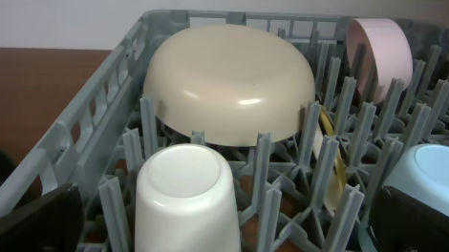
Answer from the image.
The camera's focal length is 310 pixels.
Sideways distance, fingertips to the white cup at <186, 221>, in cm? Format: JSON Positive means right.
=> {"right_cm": -2.2}
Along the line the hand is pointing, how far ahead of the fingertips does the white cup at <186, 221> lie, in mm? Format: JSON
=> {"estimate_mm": 50}
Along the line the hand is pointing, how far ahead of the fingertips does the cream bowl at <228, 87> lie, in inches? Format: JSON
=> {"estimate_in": 7.6}
